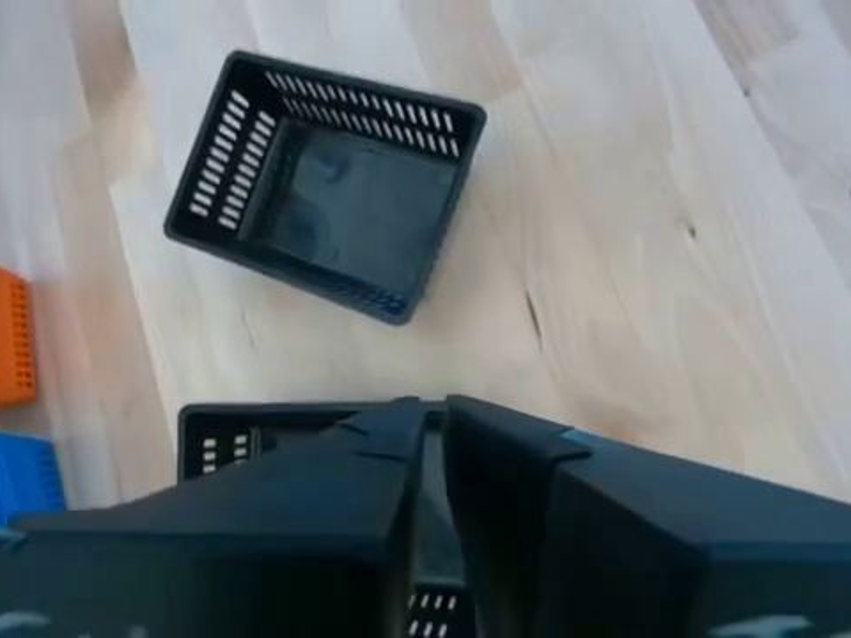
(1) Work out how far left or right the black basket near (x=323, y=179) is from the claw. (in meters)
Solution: Left by 0.047 m.
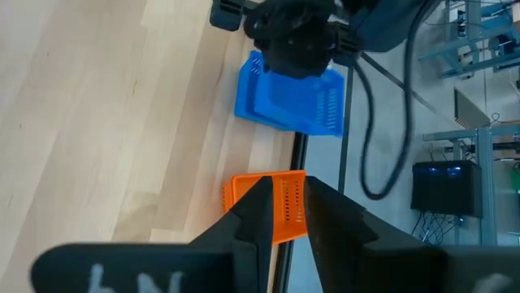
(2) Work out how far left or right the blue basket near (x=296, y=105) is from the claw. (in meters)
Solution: Right by 0.062 m.
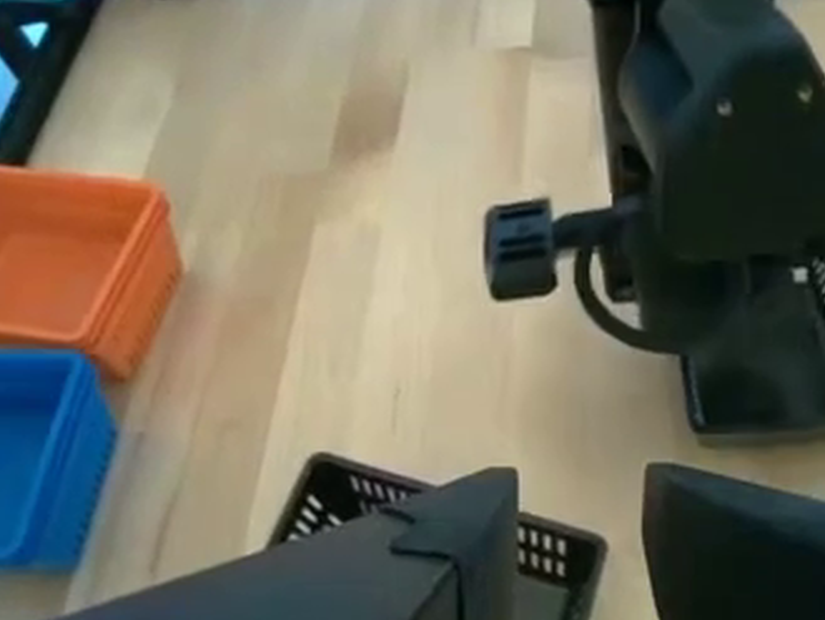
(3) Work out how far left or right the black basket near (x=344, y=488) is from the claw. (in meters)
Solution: Left by 0.089 m.
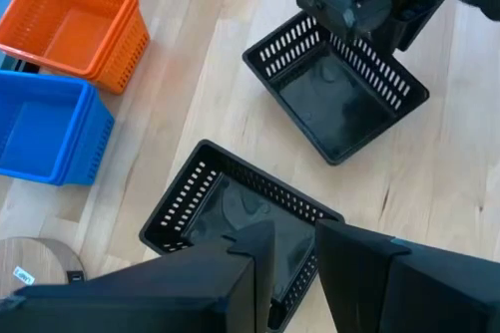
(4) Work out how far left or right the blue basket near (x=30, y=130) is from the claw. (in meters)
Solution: Left by 0.306 m.
